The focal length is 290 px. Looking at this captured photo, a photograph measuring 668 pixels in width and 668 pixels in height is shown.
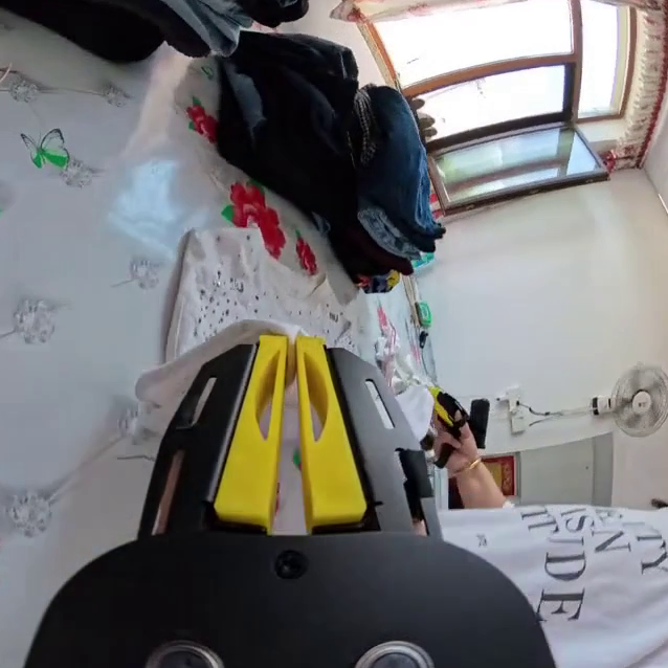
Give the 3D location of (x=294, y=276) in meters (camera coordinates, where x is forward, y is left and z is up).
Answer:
(0.573, 0.076, 0.113)

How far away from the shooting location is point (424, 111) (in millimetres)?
1791

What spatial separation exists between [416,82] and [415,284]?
1527mm

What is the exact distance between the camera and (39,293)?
0.16 metres

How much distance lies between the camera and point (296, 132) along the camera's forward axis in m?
0.46

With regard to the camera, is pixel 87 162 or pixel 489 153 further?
pixel 489 153

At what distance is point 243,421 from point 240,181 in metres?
0.51

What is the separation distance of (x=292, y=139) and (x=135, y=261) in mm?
367

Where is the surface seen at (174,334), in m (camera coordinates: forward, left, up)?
(0.280, 0.166, 0.000)

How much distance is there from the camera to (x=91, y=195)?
21.1 cm

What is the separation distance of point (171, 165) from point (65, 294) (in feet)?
0.79

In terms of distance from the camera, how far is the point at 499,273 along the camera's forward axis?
7.176ft

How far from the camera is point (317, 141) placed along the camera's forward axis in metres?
0.48

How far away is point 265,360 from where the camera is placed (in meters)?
0.10

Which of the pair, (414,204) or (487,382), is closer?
(414,204)

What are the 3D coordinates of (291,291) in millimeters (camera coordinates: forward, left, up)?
(548, 79, 80)

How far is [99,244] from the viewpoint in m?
0.22

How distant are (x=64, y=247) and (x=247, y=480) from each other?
0.887 ft

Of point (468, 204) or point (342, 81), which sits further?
point (468, 204)

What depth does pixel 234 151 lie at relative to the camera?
17.12 inches

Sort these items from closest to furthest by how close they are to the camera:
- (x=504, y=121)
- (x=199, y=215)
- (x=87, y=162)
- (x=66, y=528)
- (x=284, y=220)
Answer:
(x=66, y=528) < (x=87, y=162) < (x=199, y=215) < (x=284, y=220) < (x=504, y=121)

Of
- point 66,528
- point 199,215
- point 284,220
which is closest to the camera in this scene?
point 66,528

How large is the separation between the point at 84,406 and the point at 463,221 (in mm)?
2733
